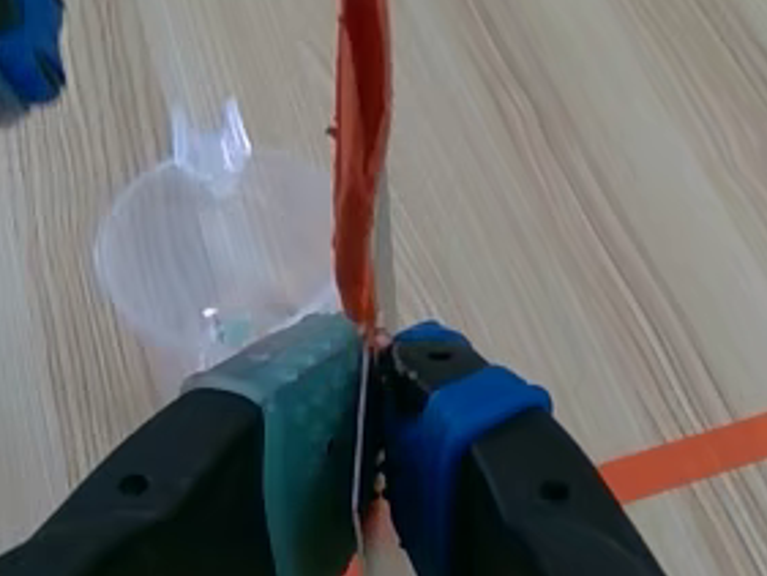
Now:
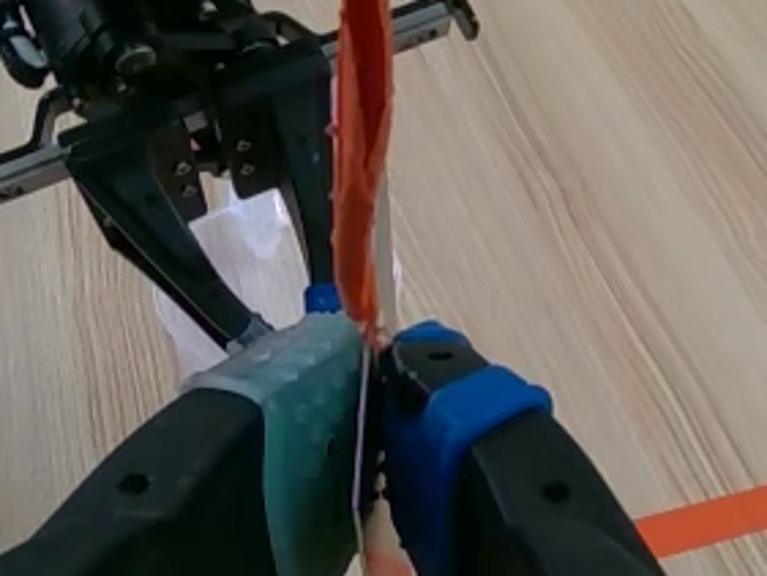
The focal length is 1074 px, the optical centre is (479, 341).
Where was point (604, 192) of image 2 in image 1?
[579, 107]
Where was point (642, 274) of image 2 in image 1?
[619, 196]
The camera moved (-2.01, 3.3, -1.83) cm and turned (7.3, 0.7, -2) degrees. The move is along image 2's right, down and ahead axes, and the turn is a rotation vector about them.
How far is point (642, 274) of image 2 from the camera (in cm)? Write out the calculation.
In image 1: (619, 196)
Lens distortion: small
With the camera's turn undone = (619, 196) rotated by (-7.3, -0.7, 2) degrees = (607, 338)
Shift in y = 338 - 274 = 64 px
Pixels from centre = 338 - 341 = -3 px
Depth = (focal length × move down - pixels from centre × move ahead) / shift = (1074 × 3.3 - (-3) × (-1.83)) / 64 = (3544.2 - 5.49) / 64 = 3538.71 / 64 = 55.3 cm
